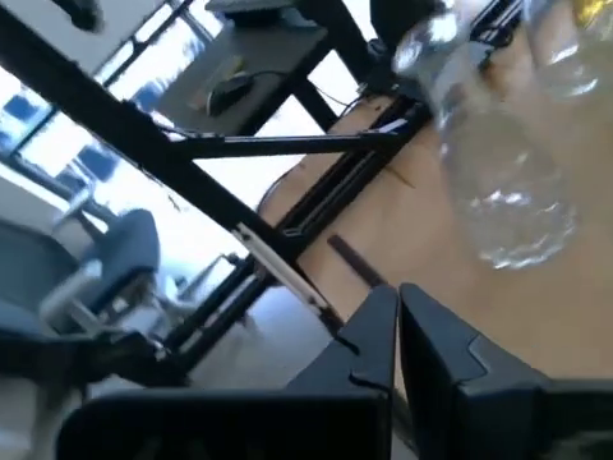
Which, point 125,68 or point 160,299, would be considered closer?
point 160,299

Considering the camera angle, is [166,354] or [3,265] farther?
[3,265]

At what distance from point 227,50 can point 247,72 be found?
21.9cm

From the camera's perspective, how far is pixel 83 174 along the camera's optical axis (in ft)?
10.328

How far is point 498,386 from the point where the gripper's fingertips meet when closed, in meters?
0.053

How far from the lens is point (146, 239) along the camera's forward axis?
178.1cm

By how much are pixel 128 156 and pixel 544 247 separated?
0.404m

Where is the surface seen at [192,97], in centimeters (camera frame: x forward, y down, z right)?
(107.9, -33.3, -28.3)

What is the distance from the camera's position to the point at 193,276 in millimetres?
2333

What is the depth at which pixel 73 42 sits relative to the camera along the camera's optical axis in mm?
2596

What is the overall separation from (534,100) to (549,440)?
0.344m

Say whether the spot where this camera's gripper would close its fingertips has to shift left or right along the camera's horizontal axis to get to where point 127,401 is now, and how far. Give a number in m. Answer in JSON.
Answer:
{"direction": "left", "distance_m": 0.039}

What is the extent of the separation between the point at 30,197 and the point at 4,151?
33.4 centimetres

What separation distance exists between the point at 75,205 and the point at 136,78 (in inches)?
49.49

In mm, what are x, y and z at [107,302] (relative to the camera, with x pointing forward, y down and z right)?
(1675, 276, -751)

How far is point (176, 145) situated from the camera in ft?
1.549

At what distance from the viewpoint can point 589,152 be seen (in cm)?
25.5

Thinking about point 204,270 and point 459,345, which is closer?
point 459,345

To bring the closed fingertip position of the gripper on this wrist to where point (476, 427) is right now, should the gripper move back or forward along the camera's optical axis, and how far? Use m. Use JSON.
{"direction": "back", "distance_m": 0.057}

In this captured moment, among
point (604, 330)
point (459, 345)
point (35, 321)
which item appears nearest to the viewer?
point (459, 345)

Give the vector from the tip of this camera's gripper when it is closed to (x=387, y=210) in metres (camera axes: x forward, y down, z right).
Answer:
(0.445, -0.045, 0.087)

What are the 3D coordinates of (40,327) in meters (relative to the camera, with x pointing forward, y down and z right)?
(1.566, 0.344, -0.929)

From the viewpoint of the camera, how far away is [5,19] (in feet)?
1.187

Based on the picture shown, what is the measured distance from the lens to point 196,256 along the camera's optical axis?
2.468 meters

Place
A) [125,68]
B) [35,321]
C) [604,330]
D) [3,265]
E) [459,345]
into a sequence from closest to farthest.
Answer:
[459,345] < [604,330] < [35,321] < [3,265] < [125,68]

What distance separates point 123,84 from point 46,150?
74.4 centimetres

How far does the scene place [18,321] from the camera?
1596mm
